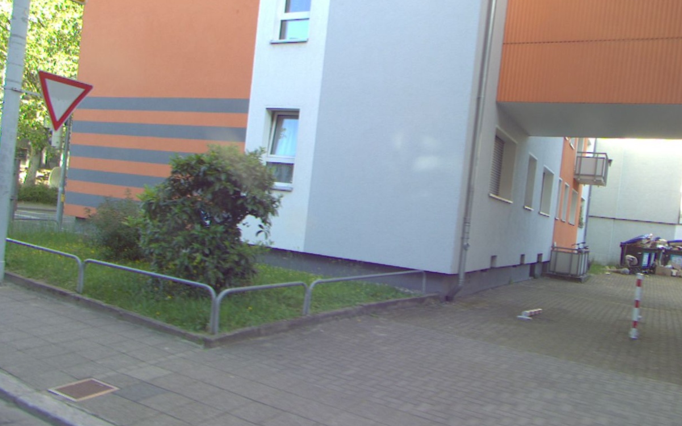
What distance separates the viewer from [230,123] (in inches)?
461

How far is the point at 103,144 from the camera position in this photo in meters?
13.6

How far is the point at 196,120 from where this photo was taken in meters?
12.2

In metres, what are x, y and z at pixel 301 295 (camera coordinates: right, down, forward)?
(-0.52, 1.07, 7.50)

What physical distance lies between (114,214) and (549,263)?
15.9 metres

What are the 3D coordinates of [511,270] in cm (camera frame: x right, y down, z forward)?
(446, 143, 1441)

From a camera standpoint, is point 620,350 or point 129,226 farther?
point 129,226

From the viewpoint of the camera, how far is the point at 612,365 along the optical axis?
6063 millimetres

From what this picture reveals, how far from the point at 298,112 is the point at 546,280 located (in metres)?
10.3

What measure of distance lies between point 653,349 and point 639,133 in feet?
20.2

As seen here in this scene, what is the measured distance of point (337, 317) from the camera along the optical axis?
7.11 meters

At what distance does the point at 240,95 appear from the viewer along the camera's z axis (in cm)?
1163

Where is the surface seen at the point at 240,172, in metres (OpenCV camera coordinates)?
(-1.17, -0.45, 6.62)

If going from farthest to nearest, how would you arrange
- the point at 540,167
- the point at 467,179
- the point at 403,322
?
the point at 540,167, the point at 467,179, the point at 403,322

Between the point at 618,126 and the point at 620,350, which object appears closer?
the point at 620,350

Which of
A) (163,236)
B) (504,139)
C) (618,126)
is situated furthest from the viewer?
(504,139)

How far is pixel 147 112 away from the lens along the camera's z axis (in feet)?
42.3

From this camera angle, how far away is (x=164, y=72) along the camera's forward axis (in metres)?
12.7

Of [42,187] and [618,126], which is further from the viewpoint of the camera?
[42,187]

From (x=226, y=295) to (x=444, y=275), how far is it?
411cm

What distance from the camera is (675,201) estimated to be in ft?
90.5

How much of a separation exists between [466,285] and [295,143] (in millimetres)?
4347

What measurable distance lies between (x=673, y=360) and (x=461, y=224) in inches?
149
